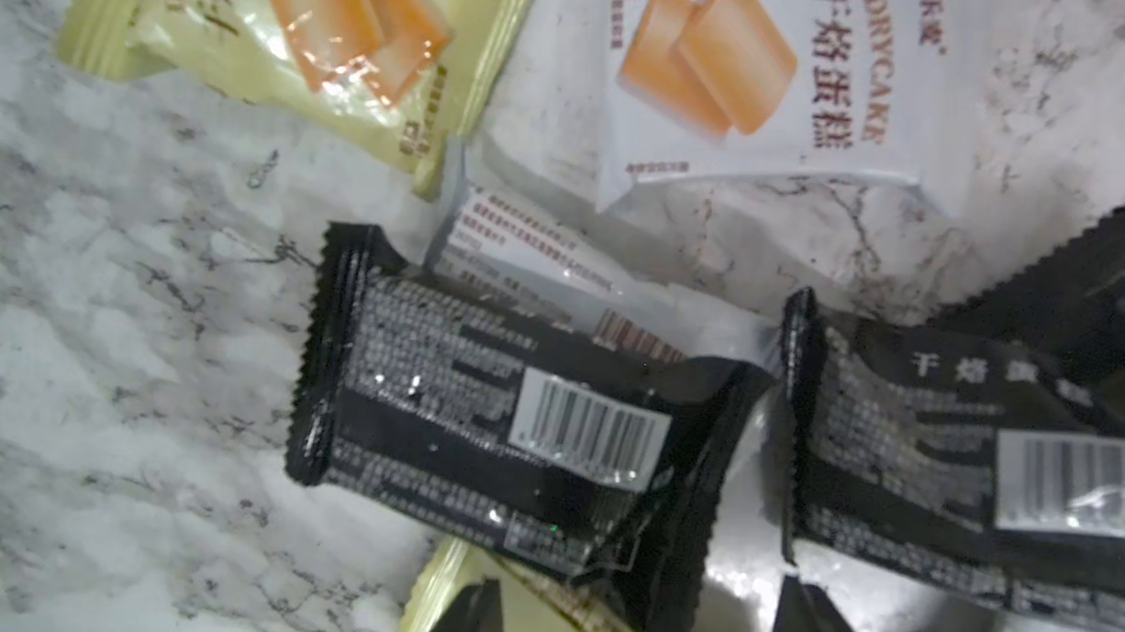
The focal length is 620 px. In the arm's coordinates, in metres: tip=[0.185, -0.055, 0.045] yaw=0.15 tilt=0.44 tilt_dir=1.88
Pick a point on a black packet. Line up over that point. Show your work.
Black packet: at (509, 458)
Where the gripper would land: (637, 557)
Gap right in the picture ≈ -0.023 m
Gap up in the picture ≈ 0.017 m
Picture right, in the arm's axes = (cos(yaw), sin(yaw)) = (cos(0.15), sin(0.15)) = (0.989, 0.149)
Picture up, in the arm's axes = (-sin(yaw), cos(yaw)) = (-0.149, 0.989)
Move = gap right × picture right + gap up × picture up = -0.023 × (0.989, 0.149) + 0.017 × (-0.149, 0.989) = (-0.025, 0.013) m
Goal = tip + move = (0.185, -0.055) + (-0.025, 0.013) = (0.160, -0.042) m
Length of the move = √((-0.025)² + 0.013²) = 0.028 m
Lined up already (within 0.02 m)? 0.028 ≥ 0.02, so no
